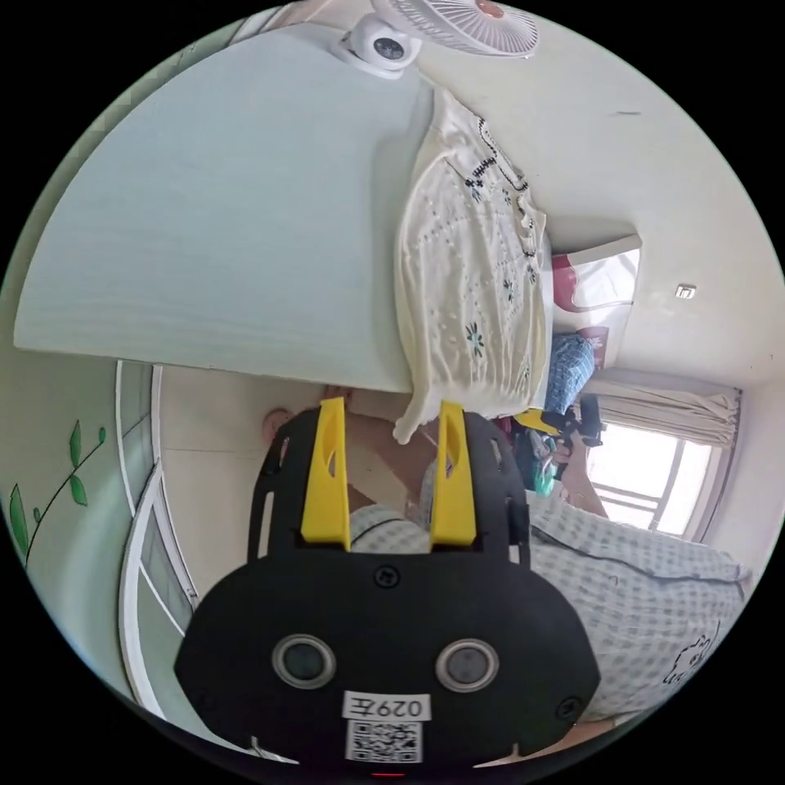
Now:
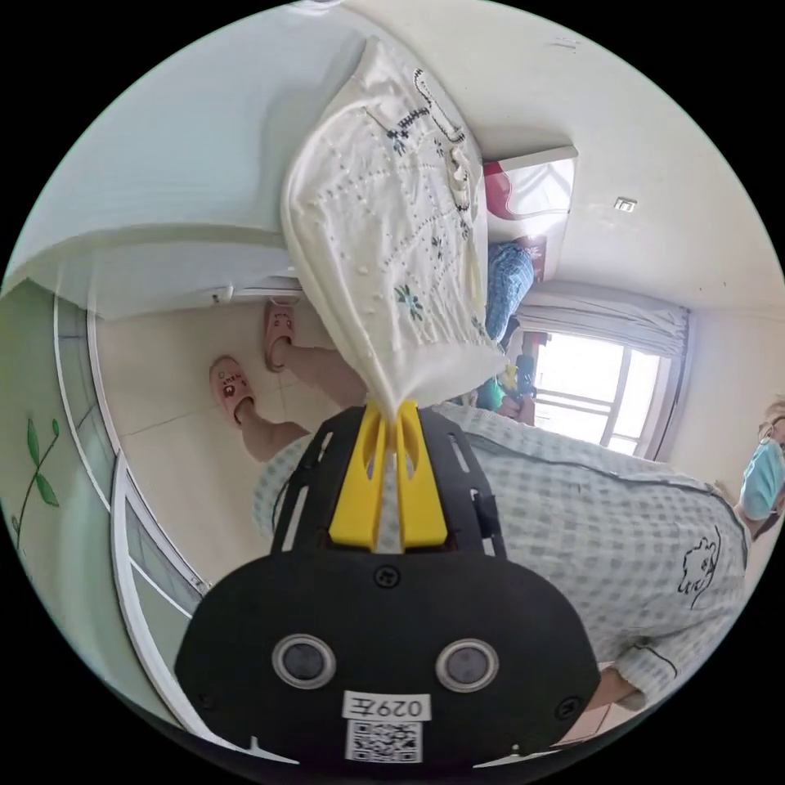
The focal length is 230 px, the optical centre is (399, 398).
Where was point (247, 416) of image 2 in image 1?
hidden
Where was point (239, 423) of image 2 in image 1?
hidden
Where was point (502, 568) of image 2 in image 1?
on the gripper
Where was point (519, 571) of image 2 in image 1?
on the gripper
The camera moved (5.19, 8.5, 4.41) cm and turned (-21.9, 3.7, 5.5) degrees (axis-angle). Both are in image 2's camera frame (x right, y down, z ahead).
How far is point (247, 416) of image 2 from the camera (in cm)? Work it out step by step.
Match in image 1: hidden, so can't triangulate
Depth by eye ≈ 67.7 cm
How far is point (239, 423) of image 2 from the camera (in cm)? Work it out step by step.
Match in image 1: hidden, so can't triangulate
Depth by eye ≈ 71.1 cm
